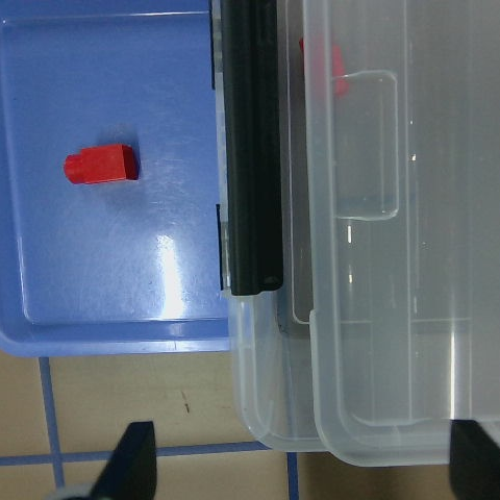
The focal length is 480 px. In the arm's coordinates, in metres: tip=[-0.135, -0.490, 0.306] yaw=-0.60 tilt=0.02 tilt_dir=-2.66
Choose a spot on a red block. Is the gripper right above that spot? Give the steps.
Red block: pixel (102, 164)
Spot straight below the gripper: (283, 273)
Gap right in the image ≈ -0.160 m
Gap up in the image ≈ 0.103 m
Image right, in the arm's axes = (cos(yaw), sin(yaw)) = (cos(-0.60), sin(-0.60)) = (0.825, -0.565)
Image up, in the arm's axes = (-sin(yaw), cos(yaw)) = (0.565, 0.825)
Move = gap right × image right + gap up × image up = -0.160 × (0.825, -0.565) + 0.103 × (0.565, 0.825) = (-0.074, 0.175) m
Goal = tip + move = (-0.135, -0.490) + (-0.074, 0.175) = (-0.209, -0.315) m
Length of the move = √((-0.074)² + 0.175²) = 0.190 m
Lined up (within 0.02 m)? 0.190 ≥ 0.02, so no
